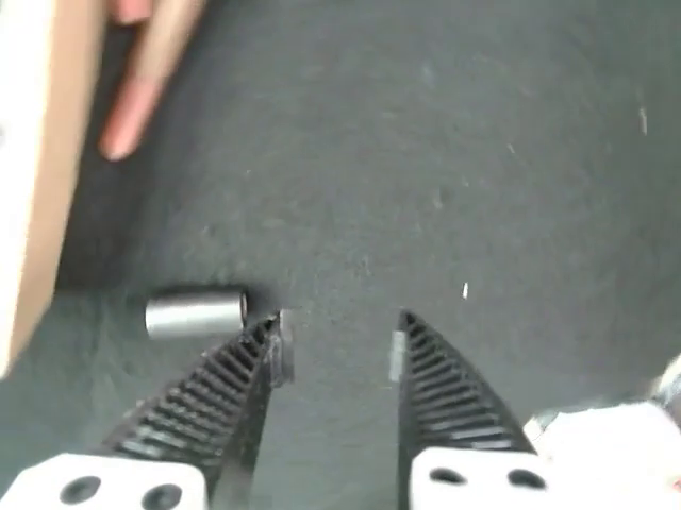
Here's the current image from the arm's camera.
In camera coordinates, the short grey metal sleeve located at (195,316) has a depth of 19.2 centimeters.
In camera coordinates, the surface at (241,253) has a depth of 18.9 centimeters.
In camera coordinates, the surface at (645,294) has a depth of 21.5 centimeters.
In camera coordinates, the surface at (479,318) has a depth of 21.5 centimeters.
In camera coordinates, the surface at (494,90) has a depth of 16.5 centimeters.
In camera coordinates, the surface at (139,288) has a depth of 19.3 centimeters.
